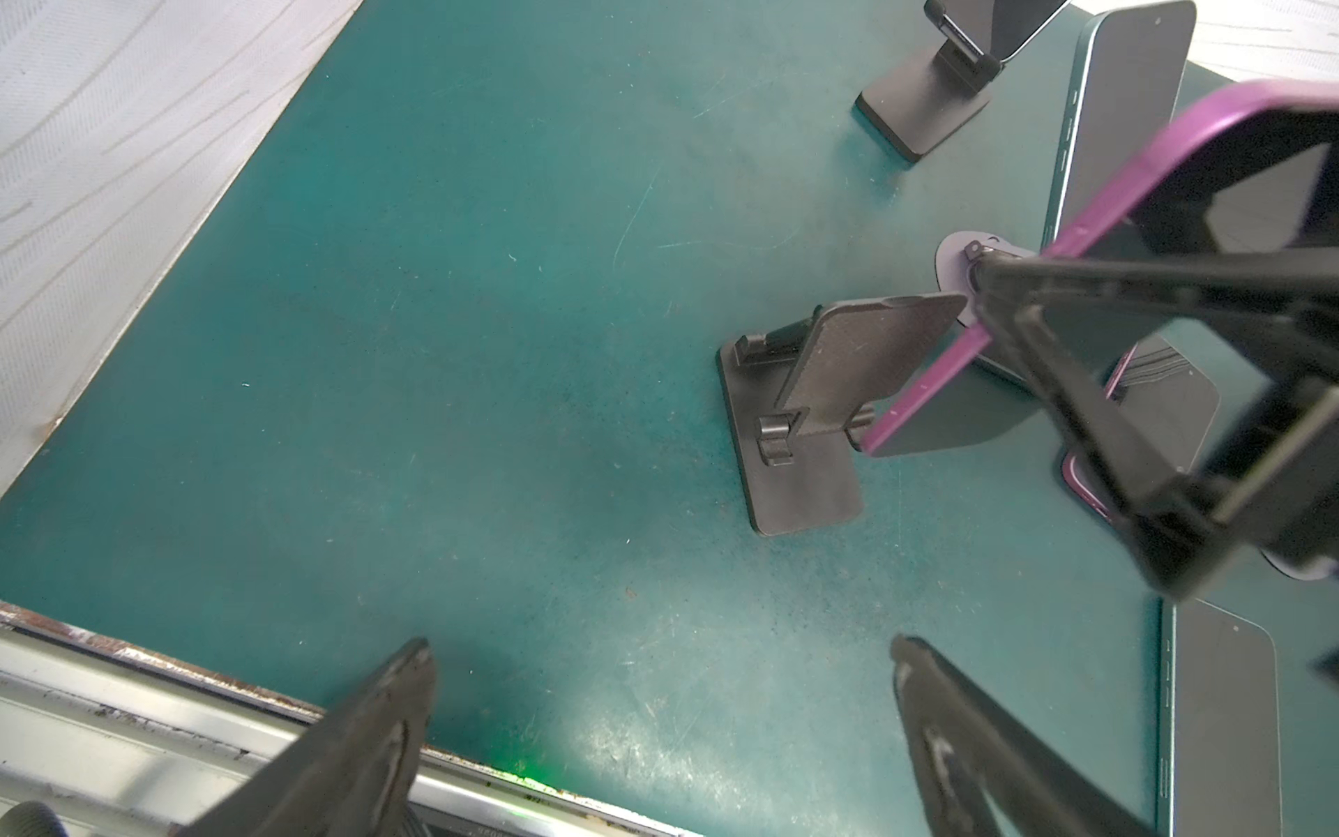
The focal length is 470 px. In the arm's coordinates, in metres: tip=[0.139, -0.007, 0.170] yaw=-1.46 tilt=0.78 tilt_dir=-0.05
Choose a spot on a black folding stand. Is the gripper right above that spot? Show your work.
Black folding stand: pixel (862, 347)
Spot straight below the gripper: (609, 601)
Error right in the picture ≈ 0.099 m
Error up in the picture ≈ 0.100 m
Picture right, in the arm's axes = (cos(yaw), sin(yaw)) = (cos(-1.46), sin(-1.46)) = (0.111, -0.994)
Picture up, in the arm's axes = (-sin(yaw), cos(yaw)) = (0.994, 0.111)
Move = error right × picture right + error up × picture up = 0.099 × (0.111, -0.994) + 0.100 × (0.994, 0.111) = (0.110, -0.087) m
New position = tip + move = (0.139, -0.007) + (0.110, -0.087) = (0.249, -0.094) m
Length of the move = √(0.110² + (-0.087)²) = 0.140 m
Lined up (within 0.02 m)? 0.140 ≥ 0.02, so no
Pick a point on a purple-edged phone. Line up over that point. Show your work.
Purple-edged phone: pixel (935, 381)
Spot straight below the gripper: (609, 601)
Error right in the picture ≈ 0.099 m
Error up in the picture ≈ 0.073 m
Picture right, in the arm's axes = (cos(yaw), sin(yaw)) = (cos(-1.46), sin(-1.46)) = (0.111, -0.994)
Picture up, in the arm's axes = (-sin(yaw), cos(yaw)) = (0.994, 0.111)
Move = error right × picture right + error up × picture up = 0.099 × (0.111, -0.994) + 0.073 × (0.994, 0.111) = (0.084, -0.090) m
New position = tip + move = (0.139, -0.007) + (0.084, -0.090) = (0.223, -0.097) m
Length of the move = √(0.084² + (-0.090)²) = 0.123 m
Already lined up (within 0.02 m)? 0.123 ≥ 0.02, so no
